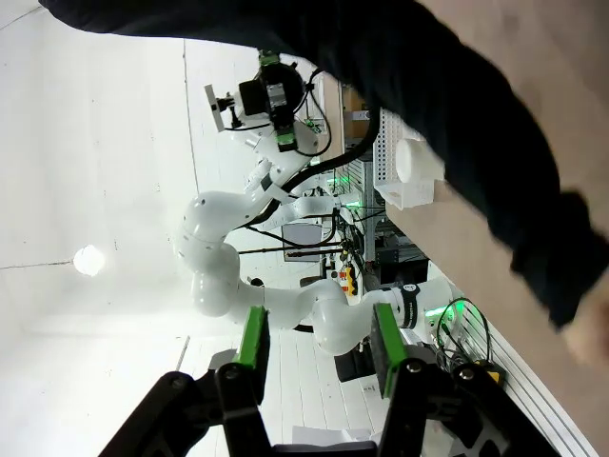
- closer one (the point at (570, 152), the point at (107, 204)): the point at (570, 152)
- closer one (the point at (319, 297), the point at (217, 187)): the point at (319, 297)
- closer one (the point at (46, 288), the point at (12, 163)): the point at (12, 163)
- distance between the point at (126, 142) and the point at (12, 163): 5.9 feet
